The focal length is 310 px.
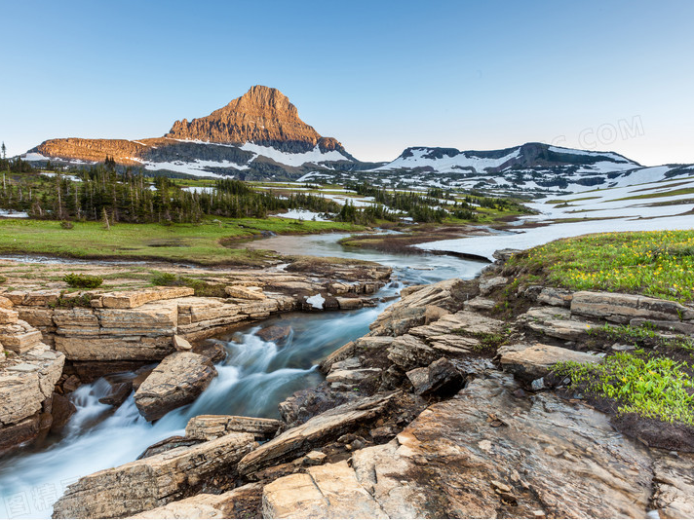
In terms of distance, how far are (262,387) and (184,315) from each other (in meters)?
5.74

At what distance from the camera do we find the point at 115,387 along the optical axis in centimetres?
1360

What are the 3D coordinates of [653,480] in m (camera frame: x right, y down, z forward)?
(4.43, 3.20, 4.51)

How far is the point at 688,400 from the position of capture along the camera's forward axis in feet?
18.8

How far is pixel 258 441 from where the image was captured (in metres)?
9.03

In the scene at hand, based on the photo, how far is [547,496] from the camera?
173 inches

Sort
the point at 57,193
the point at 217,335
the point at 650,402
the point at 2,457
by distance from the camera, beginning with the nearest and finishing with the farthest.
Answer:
the point at 650,402, the point at 2,457, the point at 217,335, the point at 57,193

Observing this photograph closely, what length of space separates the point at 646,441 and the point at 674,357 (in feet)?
10.3

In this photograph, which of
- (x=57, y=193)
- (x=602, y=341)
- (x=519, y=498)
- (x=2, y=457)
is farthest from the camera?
(x=57, y=193)

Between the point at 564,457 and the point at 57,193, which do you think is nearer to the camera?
the point at 564,457

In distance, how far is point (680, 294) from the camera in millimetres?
9194

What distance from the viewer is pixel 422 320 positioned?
13584mm

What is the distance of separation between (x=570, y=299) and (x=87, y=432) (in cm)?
1868

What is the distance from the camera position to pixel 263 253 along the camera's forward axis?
3858cm

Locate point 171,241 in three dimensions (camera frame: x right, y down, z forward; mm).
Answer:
(-26197, -2756, 44852)

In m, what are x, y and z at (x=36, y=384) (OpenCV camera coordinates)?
(-11.40, 4.58, 10.94)

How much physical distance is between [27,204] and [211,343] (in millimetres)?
77733

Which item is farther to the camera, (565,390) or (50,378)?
(50,378)

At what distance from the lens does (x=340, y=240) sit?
66.8 m

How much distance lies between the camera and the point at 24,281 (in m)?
16.4

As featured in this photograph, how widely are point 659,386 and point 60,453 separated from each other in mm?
17504

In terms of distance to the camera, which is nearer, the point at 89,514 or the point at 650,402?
the point at 650,402

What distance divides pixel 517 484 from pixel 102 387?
16670 mm
